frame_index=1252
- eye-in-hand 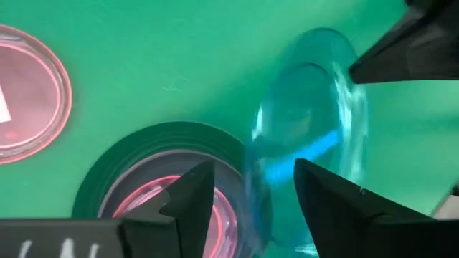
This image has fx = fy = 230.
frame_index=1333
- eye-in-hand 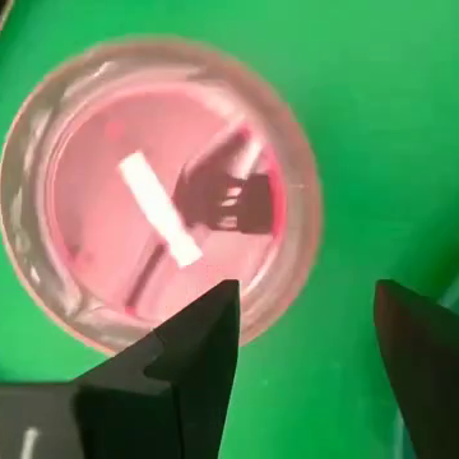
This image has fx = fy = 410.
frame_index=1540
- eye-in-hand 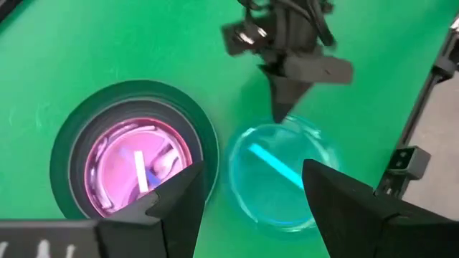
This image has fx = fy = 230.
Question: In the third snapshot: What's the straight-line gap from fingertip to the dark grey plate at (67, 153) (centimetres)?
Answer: 34.5

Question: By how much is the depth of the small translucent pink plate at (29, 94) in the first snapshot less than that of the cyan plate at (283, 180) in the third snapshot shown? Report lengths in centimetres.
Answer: 9.0

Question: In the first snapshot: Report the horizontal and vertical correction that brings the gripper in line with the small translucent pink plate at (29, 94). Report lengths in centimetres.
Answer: 24.8 to the left; 0.5 up

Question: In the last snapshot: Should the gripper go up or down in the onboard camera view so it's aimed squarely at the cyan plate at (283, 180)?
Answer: down

